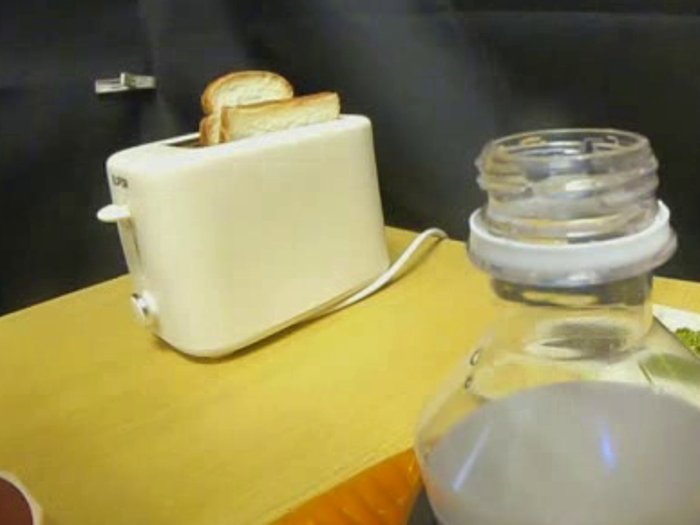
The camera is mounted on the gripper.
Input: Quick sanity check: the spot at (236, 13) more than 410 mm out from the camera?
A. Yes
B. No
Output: A.
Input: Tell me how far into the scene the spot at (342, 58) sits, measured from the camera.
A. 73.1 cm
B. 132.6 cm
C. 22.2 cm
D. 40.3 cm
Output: A.
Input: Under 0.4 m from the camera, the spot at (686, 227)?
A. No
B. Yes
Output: A.
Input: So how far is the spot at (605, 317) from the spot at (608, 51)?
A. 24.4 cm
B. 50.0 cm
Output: B.
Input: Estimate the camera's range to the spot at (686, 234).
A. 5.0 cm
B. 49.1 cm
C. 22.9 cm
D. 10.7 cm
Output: B.
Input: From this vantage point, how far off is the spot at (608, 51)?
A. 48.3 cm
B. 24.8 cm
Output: A.
